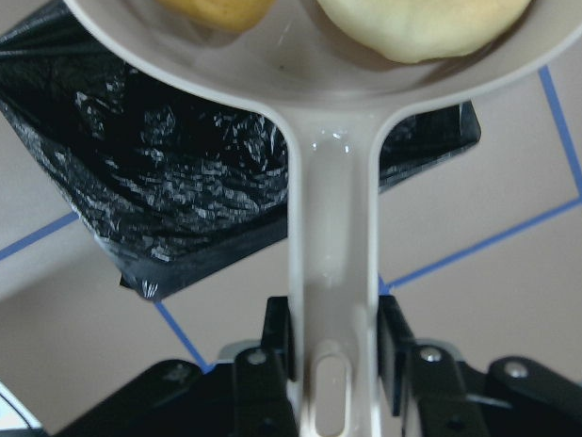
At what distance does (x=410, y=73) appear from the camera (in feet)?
0.621

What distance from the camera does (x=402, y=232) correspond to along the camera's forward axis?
1.568 ft

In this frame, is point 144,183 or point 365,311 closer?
point 365,311

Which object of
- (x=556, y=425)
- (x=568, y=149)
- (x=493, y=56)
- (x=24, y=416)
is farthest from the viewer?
(x=24, y=416)

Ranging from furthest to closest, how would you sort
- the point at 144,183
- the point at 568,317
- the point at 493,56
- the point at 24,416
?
the point at 24,416 > the point at 568,317 > the point at 144,183 > the point at 493,56

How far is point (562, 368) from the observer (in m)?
0.535

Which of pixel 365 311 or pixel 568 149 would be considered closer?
pixel 365 311

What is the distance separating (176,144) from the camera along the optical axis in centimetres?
38.3

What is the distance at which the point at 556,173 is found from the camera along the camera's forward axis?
45.5 centimetres

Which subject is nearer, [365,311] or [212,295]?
[365,311]

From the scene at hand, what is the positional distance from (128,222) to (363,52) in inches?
10.33

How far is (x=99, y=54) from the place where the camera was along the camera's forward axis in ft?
1.165

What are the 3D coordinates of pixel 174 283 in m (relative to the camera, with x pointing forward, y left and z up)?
(0.385, 0.101, -0.056)

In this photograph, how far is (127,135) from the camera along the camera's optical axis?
37.5 cm

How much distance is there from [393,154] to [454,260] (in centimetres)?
18.7

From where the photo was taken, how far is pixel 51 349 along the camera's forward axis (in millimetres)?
533

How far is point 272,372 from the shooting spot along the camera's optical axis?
0.343ft

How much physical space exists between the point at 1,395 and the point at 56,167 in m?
0.457

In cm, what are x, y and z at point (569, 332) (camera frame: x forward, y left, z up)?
(51.8, -33.3, -13.7)

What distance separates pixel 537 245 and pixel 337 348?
0.424m

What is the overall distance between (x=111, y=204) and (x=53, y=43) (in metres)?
0.131

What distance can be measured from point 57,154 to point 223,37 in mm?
225

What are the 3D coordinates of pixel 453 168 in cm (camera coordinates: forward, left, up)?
(45.5, -16.9, 5.3)
